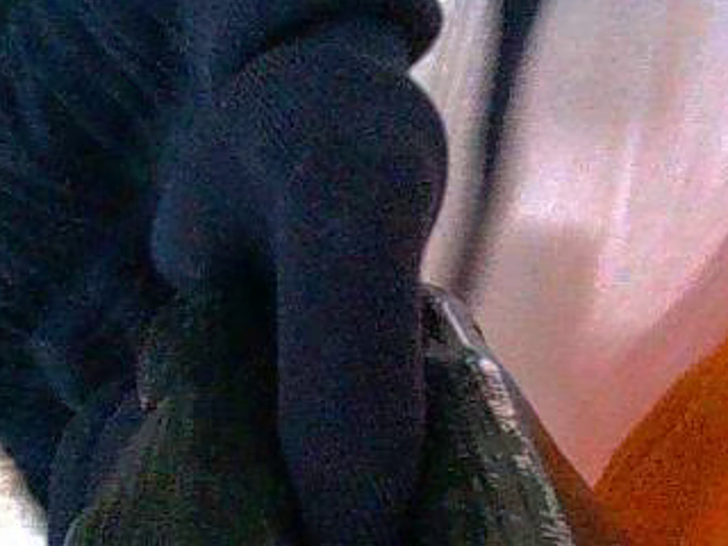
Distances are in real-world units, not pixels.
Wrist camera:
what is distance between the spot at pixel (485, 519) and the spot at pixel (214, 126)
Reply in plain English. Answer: Just about 40 mm.
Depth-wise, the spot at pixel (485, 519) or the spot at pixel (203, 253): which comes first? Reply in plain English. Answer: That's the spot at pixel (485, 519).
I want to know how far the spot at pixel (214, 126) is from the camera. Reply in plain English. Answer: About 80 mm.
